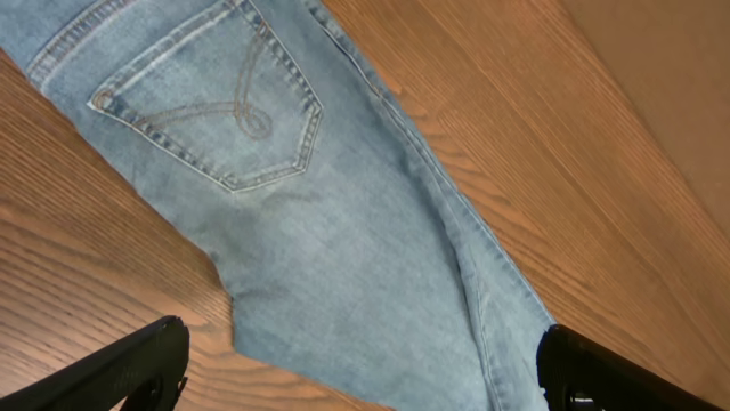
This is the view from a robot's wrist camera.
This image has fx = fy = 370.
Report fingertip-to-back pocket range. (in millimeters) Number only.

278

